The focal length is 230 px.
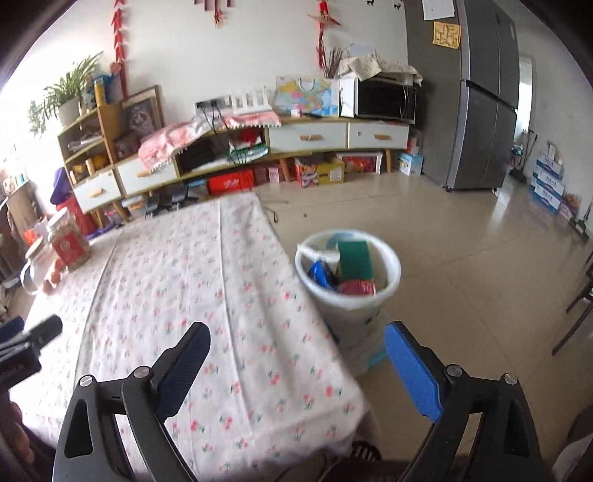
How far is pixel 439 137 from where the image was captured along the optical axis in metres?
1.160

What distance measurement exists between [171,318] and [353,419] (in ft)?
0.915

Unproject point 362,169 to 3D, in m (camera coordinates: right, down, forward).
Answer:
(0.440, -0.626, 1.429)

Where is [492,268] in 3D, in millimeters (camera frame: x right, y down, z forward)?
(867, 35, 751)

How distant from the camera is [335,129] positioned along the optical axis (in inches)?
45.98

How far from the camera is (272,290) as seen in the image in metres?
0.337

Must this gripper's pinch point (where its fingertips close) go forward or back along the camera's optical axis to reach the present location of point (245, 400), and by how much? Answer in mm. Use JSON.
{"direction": "forward", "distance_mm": 80}

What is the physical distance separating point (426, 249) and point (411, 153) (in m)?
0.955

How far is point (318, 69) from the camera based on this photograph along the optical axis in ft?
3.583

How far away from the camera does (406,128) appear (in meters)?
1.223

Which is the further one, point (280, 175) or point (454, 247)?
point (280, 175)

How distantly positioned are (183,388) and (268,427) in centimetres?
16.4

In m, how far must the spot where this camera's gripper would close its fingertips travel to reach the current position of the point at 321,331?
0.162

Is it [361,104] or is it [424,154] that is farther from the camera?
[424,154]

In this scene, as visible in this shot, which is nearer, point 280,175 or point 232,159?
point 232,159

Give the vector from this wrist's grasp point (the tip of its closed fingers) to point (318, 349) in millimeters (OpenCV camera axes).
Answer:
(24, 69, 132)

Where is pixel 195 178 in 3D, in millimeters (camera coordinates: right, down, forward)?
(-616, -492, 1209)

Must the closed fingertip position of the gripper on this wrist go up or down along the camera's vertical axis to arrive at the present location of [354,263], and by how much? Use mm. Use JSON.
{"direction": "up", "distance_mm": 32}

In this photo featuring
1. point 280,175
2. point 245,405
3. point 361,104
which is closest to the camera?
point 245,405

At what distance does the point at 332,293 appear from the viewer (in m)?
0.330

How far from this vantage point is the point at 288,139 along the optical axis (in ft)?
3.781

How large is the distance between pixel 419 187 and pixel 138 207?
6.014ft

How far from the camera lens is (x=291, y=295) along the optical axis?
0.328m

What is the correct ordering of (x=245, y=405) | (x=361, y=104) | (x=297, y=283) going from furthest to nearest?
(x=361, y=104) > (x=297, y=283) > (x=245, y=405)

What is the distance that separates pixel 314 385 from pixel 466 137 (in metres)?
1.570

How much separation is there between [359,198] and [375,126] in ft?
1.682

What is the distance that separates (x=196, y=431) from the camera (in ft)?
0.582
